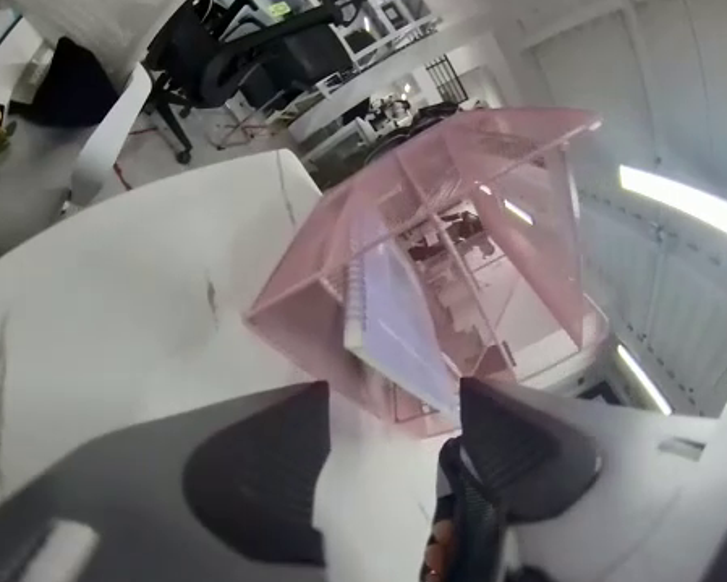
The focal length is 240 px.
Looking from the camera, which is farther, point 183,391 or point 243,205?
point 243,205

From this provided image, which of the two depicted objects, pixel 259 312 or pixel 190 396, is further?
pixel 259 312

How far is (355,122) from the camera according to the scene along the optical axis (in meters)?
1.86

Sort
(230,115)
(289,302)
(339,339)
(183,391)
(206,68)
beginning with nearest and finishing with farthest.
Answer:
(183,391) → (289,302) → (339,339) → (206,68) → (230,115)

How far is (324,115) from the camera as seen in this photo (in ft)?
7.55

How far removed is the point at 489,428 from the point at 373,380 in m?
0.21

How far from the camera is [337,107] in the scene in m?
2.24

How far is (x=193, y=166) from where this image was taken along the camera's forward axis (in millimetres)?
1111

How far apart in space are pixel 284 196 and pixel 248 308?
0.602 ft

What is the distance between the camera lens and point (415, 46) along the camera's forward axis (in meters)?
1.75

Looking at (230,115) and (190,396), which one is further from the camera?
(230,115)

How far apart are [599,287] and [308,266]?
410.6 centimetres

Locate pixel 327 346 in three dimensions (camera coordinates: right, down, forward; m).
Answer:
(-0.037, 0.056, 0.249)

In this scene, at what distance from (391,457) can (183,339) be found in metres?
0.25

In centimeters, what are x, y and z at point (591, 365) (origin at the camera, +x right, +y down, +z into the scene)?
(385.7, 141.3, 311.3)

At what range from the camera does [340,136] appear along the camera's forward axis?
6.414 feet

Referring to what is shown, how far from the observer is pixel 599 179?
72.20 inches

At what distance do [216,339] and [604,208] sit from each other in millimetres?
3449

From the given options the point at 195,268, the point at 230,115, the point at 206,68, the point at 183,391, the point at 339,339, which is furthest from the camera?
the point at 230,115

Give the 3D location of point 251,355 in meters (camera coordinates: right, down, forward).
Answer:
(-0.084, 0.049, 0.177)

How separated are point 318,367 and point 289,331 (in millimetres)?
46

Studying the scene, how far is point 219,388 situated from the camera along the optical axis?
0.472 feet

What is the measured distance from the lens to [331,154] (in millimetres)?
2106
